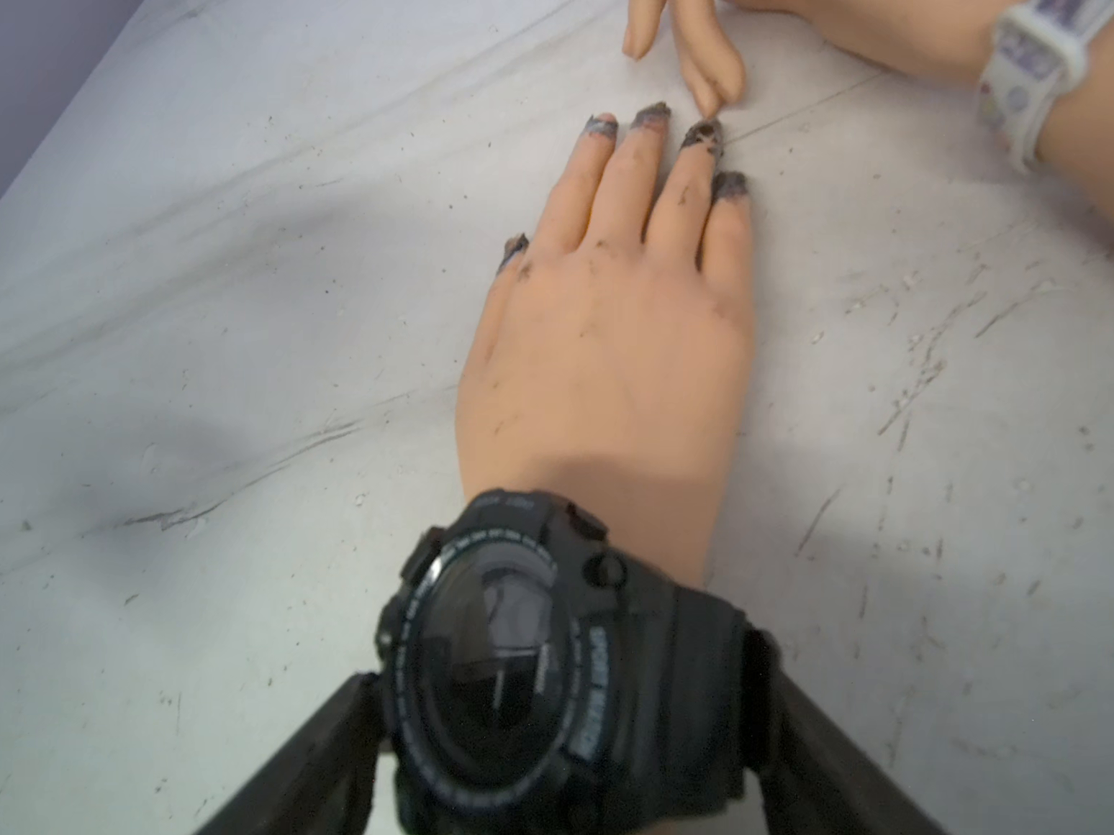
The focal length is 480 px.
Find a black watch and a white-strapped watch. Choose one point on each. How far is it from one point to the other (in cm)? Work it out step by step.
Black watch: pixel (560, 685), depth ≈ 7.2 cm
White-strapped watch: pixel (1045, 31), depth ≈ 9.2 cm
Difference across the image ≈ 14.1 cm
Depth difference = 9.2 - 7.2 = 2.0 cm
Straight-line distance = √(difference across the image² + depth difference²) = √(14.1² + 2.0²) = 14.2 cm
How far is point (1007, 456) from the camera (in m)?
0.12
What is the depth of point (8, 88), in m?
0.43
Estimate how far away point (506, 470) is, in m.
0.12
